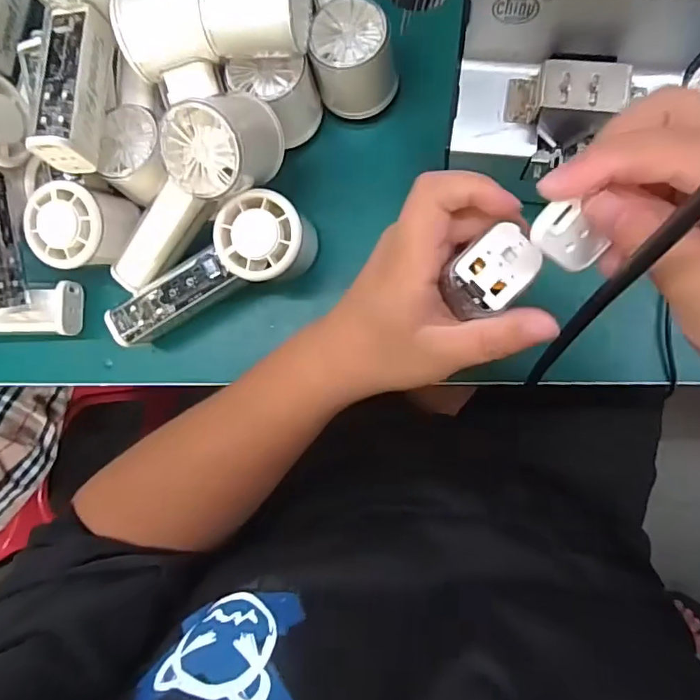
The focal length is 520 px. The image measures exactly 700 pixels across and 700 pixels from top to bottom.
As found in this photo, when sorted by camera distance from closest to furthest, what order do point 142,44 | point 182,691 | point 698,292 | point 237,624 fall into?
point 698,292, point 182,691, point 237,624, point 142,44

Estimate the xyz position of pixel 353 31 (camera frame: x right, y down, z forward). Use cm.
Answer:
(0.3, -21.1, 32.8)

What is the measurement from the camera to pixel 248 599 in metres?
0.235

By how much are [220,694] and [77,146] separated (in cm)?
31.6

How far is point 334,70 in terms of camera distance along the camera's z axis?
33.3cm

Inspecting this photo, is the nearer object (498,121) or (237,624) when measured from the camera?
(237,624)

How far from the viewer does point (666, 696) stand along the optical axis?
229 millimetres

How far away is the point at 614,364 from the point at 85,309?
373mm

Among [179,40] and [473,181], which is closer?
[473,181]

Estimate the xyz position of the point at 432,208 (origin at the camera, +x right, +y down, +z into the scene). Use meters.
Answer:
(0.036, -0.062, 0.219)

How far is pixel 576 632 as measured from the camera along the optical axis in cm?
25.1

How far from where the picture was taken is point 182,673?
20.9 cm

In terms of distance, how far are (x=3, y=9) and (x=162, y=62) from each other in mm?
166

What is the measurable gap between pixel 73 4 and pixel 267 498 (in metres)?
0.331

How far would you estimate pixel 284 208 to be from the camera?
319 mm

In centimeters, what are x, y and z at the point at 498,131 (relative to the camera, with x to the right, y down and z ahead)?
(8.5, -12.7, 29.0)

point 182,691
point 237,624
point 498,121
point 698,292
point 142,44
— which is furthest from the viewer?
point 142,44

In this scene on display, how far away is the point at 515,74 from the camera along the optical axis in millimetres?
287

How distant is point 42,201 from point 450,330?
0.942 ft

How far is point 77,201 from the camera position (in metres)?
0.341

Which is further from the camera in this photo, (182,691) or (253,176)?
(253,176)

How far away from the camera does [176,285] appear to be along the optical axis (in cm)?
35.3

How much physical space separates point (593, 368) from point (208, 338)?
28.5cm
